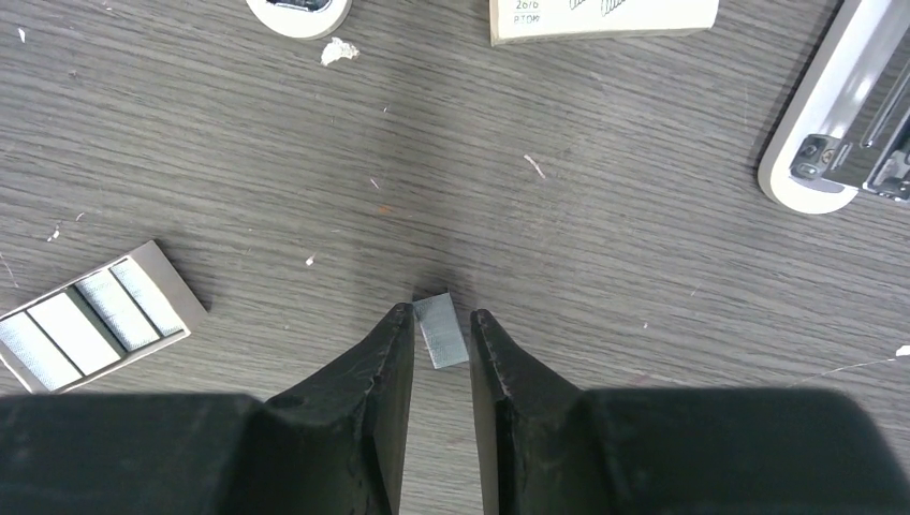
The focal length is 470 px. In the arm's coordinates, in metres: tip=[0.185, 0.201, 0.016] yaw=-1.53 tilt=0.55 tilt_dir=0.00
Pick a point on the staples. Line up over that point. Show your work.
Staples: at (440, 332)
Going straight down, the gripper lands at: (439, 314)
Error right in the picture: about 0.000 m
Error up in the picture: about -0.007 m
Picture right, in the arm's axes = (cos(yaw), sin(yaw)) = (cos(-1.53), sin(-1.53)) = (0.041, -0.999)
Picture up, in the arm's axes = (-sin(yaw), cos(yaw)) = (0.999, 0.041)
Move = error right * picture right + error up * picture up = 0.000 * (0.041, -0.999) + (-0.007) * (0.999, 0.041) = (-0.007, 0.000) m
Target = tip + move = (0.185, 0.201) + (-0.007, 0.000) = (0.178, 0.201) m
Distance to move = sqrt((-0.007)^2 + 0.000^2) = 0.007 m
Lined up to begin with (within 0.02 m)? 0.007 < 0.02, so yes
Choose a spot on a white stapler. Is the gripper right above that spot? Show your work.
White stapler: at (848, 119)
Going straight down, the gripper lands at: (439, 314)
Error right in the picture: about 0.115 m
Error up in the picture: about 0.061 m
Picture right, in the arm's axes = (cos(yaw), sin(yaw)) = (cos(-1.53), sin(-1.53)) = (0.041, -0.999)
Picture up, in the arm's axes = (-sin(yaw), cos(yaw)) = (0.999, 0.041)
Move = error right * picture right + error up * picture up = 0.115 * (0.041, -0.999) + 0.061 * (0.999, 0.041) = (0.066, -0.112) m
Target = tip + move = (0.185, 0.201) + (0.066, -0.112) = (0.251, 0.089) m
Distance to move = sqrt(0.066^2 + (-0.112)^2) = 0.130 m
Lined up (within 0.02 m)? 0.130 >= 0.02, so no
